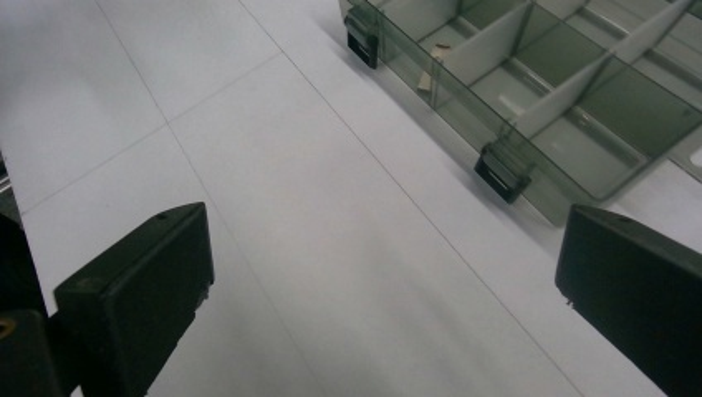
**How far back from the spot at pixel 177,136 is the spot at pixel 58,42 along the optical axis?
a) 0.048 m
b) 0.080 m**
a

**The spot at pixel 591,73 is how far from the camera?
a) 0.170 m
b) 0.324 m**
a

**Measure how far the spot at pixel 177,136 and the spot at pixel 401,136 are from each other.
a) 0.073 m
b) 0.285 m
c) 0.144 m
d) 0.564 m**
c

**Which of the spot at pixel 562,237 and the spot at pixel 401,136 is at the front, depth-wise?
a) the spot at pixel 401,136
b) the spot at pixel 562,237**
b

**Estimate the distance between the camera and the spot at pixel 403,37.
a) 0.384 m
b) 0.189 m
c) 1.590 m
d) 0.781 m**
b

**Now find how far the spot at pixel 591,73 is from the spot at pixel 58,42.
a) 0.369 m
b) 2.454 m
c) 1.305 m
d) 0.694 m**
a

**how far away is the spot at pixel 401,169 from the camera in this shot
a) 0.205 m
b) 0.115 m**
a

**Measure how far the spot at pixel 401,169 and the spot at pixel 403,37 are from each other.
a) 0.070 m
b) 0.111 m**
a

